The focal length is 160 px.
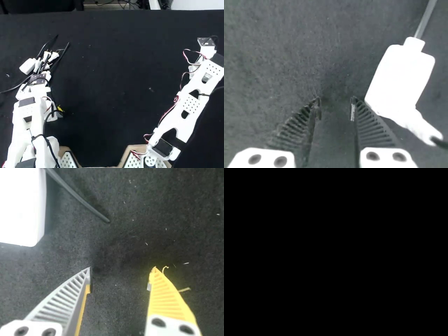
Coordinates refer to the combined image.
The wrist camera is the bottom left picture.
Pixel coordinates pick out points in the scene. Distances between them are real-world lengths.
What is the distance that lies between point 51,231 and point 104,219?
4.0 centimetres

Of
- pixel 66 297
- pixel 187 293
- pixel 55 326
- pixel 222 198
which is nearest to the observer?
pixel 55 326

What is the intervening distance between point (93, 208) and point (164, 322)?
3.23 inches

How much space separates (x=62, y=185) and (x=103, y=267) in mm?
66

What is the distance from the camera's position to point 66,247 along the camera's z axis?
0.12m

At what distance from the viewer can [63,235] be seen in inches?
4.67

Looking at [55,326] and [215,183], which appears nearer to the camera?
[55,326]

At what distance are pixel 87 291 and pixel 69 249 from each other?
0.116ft

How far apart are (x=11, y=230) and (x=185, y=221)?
11.9cm

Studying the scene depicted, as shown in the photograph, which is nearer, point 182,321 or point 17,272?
point 182,321

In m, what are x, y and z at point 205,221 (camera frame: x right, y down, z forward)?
(0.072, -0.020, 0.118)

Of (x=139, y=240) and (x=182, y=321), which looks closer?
(x=182, y=321)

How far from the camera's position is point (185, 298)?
14.2 centimetres

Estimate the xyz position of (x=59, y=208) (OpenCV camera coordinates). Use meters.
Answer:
(-0.034, -0.029, 0.112)

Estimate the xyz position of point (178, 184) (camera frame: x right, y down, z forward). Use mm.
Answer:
(48, -45, 109)

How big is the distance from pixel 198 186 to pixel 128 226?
0.05 m

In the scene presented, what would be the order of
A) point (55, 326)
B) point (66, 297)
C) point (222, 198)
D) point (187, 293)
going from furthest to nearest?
1. point (187, 293)
2. point (222, 198)
3. point (66, 297)
4. point (55, 326)

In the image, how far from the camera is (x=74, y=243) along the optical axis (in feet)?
0.40

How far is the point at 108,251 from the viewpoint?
0.406ft

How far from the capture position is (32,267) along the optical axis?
4.94 inches

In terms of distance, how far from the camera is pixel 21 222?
98 millimetres

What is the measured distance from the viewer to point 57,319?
0.08 m

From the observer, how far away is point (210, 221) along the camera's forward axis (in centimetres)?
11.8
